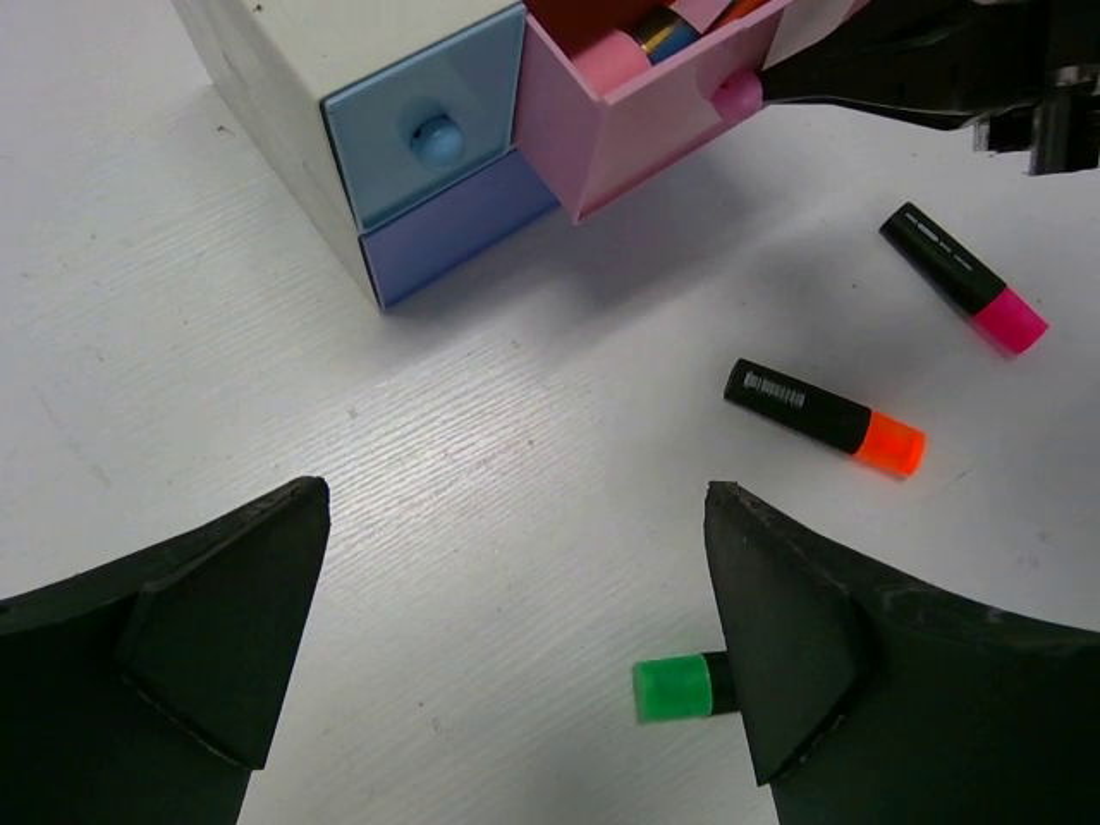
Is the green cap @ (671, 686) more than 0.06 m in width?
no

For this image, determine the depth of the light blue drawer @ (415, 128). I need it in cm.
23.1 cm

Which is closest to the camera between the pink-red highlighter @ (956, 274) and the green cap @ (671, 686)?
the green cap

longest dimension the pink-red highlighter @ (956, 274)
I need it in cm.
10.4 cm

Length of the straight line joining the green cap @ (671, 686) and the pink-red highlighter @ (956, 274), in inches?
10.9 in

